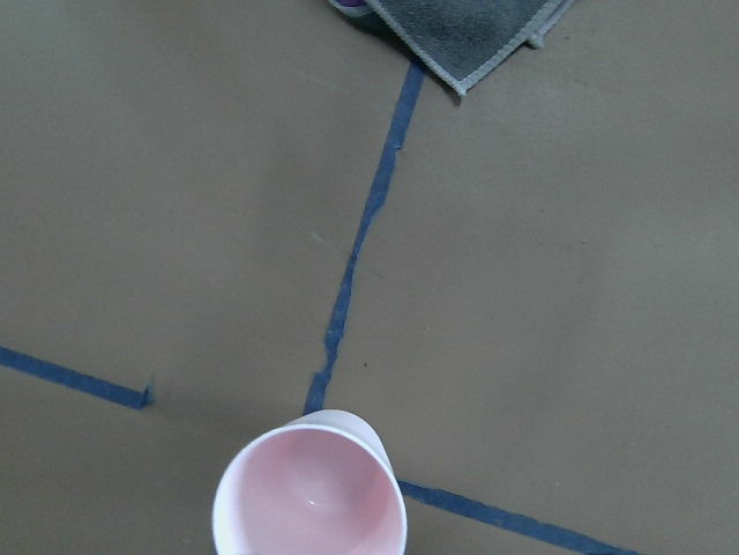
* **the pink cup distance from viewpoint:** 10.9 inches.
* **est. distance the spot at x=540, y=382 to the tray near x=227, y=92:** Can't see any tray.
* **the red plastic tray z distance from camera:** Not found.
